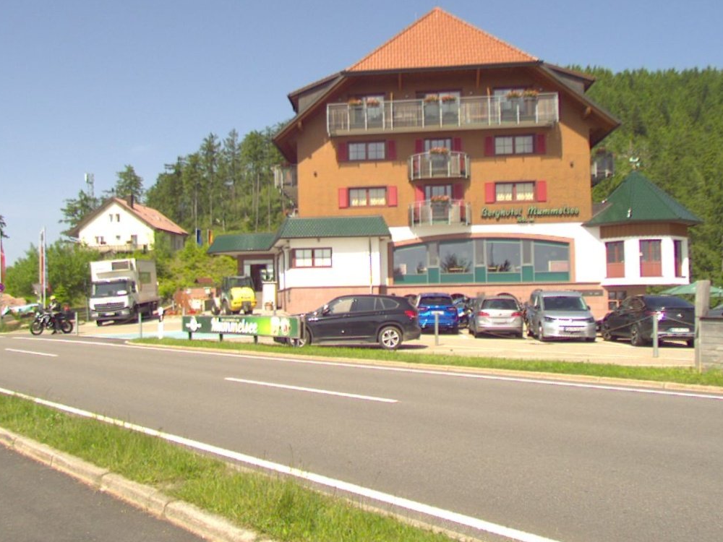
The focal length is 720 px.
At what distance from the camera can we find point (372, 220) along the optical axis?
44.6 m

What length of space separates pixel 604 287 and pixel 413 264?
11623 mm

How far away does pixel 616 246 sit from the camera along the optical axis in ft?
147

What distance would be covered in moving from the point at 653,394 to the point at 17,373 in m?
11.5

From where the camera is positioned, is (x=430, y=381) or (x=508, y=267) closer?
(x=430, y=381)

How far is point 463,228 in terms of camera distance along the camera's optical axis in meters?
45.9

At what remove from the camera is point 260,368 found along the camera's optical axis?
47.6ft

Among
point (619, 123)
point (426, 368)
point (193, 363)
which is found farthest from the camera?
point (619, 123)

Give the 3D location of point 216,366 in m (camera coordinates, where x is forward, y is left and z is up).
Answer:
(15.43, 3.15, -2.00)

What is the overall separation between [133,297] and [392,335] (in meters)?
25.2

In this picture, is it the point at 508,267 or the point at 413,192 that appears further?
the point at 508,267

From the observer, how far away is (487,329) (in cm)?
2658

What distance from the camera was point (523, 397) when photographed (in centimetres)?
992

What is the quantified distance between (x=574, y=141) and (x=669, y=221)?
725 centimetres

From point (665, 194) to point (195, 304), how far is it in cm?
3163

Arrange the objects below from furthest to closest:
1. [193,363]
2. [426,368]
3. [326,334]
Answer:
[326,334], [193,363], [426,368]

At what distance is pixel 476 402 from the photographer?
9535 mm

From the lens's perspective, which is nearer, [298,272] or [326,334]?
[326,334]

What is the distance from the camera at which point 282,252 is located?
1931 inches

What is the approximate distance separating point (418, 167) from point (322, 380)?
115ft

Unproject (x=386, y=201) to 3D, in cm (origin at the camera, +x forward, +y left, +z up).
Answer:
(4602, -154, 425)

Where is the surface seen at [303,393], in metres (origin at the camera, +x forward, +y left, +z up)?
(10.44, 0.85, -1.73)

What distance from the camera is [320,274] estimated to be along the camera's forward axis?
147ft
